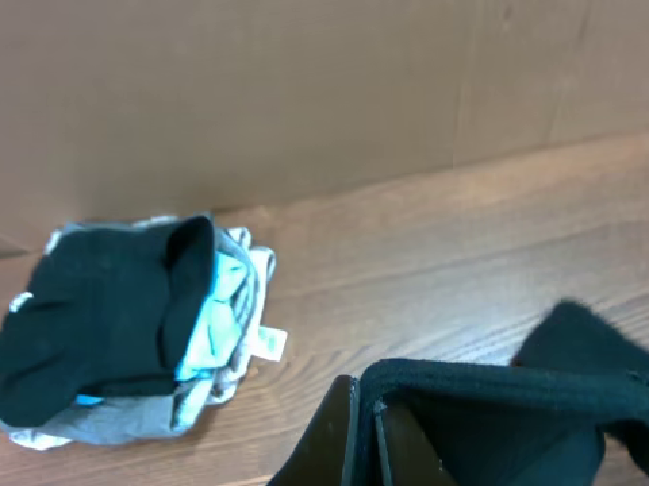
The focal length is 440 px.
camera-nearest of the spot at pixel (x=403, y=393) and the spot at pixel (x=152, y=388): spot at pixel (x=403, y=393)
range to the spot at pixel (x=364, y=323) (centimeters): 55.3
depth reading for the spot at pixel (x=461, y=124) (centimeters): 58.3
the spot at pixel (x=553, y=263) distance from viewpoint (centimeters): 54.5
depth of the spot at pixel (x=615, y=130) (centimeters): 62.8
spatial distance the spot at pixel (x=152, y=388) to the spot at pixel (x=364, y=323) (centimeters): 24.7
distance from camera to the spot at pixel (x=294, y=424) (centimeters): 50.4
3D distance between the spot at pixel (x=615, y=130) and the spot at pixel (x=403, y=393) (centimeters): 72.0
